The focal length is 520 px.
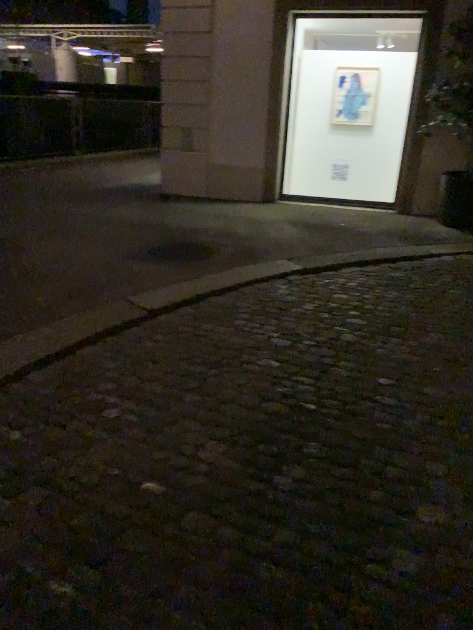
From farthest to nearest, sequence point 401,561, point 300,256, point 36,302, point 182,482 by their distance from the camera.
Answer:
1. point 300,256
2. point 36,302
3. point 182,482
4. point 401,561

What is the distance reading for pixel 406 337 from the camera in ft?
10.3

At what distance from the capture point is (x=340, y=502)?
185 cm

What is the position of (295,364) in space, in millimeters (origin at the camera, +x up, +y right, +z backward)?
(-305, 326, -2840)

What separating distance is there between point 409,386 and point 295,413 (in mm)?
636

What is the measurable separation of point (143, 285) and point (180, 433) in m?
1.84

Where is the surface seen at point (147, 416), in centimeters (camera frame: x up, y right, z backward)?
(-49, -40, -238)

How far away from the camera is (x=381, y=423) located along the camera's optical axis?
2.31m

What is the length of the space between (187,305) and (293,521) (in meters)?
2.09

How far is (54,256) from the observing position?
4.32 meters

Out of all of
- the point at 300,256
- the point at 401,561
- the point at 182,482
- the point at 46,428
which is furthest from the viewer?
the point at 300,256

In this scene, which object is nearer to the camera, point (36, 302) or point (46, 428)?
point (46, 428)

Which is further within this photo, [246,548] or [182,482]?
[182,482]

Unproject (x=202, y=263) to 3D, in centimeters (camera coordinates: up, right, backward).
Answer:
(38, -28, -443)

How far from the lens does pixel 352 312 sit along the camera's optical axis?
3521 millimetres

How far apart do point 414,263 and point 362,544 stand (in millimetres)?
3368

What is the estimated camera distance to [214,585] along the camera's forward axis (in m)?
1.53

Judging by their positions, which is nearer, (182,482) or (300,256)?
(182,482)

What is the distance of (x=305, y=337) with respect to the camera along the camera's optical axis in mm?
3160

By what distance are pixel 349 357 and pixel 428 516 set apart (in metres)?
1.22

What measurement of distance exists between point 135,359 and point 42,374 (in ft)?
1.61

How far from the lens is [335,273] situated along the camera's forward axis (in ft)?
14.2

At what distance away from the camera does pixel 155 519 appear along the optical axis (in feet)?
5.81
